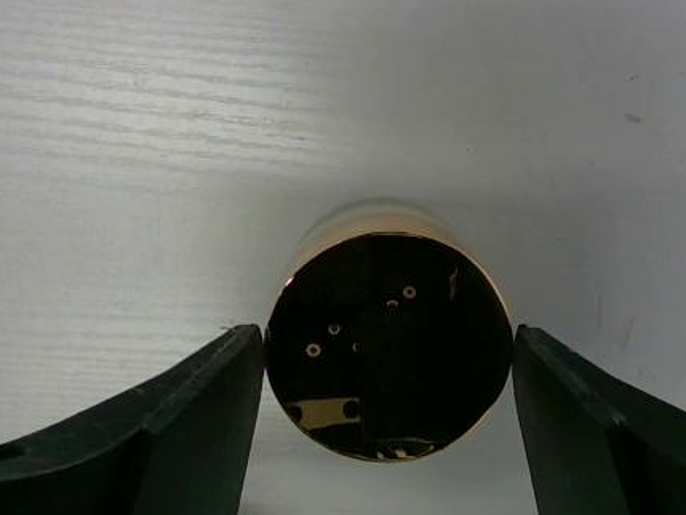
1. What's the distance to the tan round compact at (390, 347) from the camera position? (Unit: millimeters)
about 138mm
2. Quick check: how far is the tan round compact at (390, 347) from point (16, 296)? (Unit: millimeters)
about 113mm
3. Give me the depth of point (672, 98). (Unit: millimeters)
about 169mm
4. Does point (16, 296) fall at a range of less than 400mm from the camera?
yes
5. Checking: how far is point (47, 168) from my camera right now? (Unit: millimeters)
about 175mm
